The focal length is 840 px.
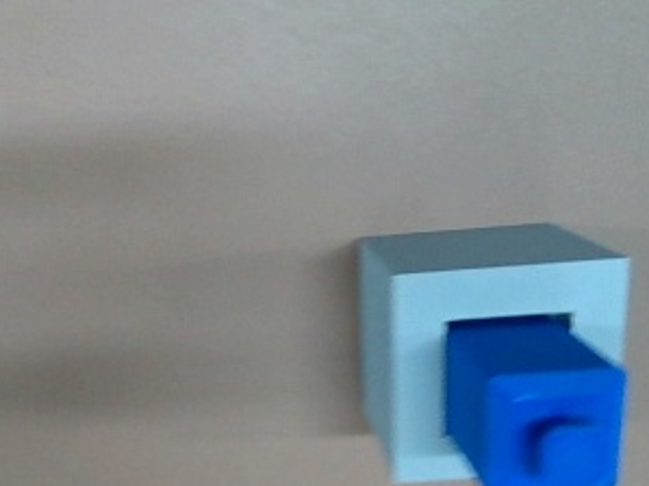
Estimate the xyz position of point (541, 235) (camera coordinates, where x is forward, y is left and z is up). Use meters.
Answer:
(0.395, -0.095, 0.002)

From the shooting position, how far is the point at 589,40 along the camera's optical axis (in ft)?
1.343

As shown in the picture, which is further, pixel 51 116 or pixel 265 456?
pixel 265 456

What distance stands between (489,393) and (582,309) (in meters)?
0.075

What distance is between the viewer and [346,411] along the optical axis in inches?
16.78

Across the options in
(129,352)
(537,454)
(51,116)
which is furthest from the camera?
(129,352)

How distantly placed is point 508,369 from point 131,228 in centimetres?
19.0

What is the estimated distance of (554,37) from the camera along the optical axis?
0.407m

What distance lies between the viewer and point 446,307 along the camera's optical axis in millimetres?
341

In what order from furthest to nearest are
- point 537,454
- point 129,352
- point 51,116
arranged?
point 129,352
point 51,116
point 537,454

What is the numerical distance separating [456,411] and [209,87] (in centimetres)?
18.1

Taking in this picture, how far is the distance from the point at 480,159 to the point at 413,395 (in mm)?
125

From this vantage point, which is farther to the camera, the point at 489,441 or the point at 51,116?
the point at 51,116

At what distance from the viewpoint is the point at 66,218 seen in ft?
1.281

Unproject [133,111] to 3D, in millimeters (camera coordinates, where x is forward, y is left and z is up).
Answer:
(387, 88, 60)

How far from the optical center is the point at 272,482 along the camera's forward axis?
42.8 centimetres

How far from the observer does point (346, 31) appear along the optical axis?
0.394 meters

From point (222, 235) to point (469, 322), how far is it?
123mm

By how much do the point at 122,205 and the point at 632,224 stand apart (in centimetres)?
24.2

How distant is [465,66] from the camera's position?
0.404 metres

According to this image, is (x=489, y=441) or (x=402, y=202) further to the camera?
(x=402, y=202)

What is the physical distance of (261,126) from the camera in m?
0.396

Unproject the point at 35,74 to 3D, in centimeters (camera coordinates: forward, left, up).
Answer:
(37.7, 13.1, 7.7)
